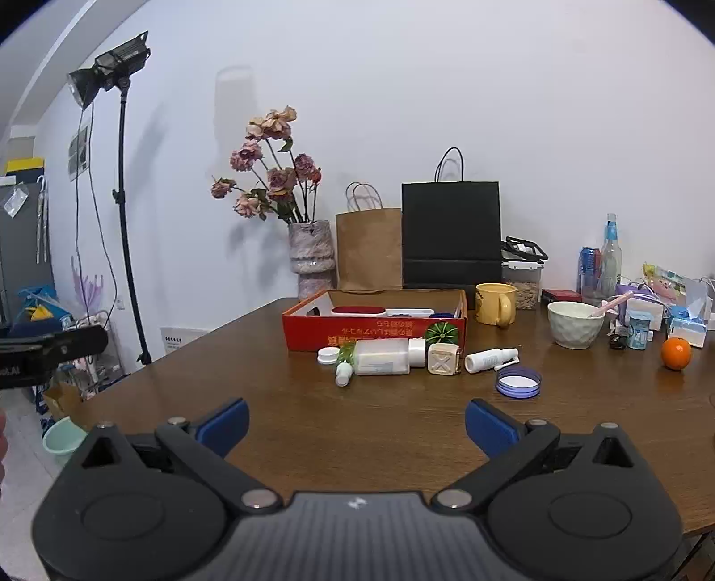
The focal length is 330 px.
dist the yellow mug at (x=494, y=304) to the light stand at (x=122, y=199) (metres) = 1.137
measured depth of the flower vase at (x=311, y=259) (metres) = 0.917
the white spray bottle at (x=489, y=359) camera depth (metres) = 0.474
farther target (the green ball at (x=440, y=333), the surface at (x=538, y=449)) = green ball at (x=440, y=333)
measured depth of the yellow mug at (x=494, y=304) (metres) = 0.666
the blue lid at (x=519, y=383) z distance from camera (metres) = 0.408
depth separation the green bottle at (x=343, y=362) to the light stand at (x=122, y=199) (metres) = 0.345
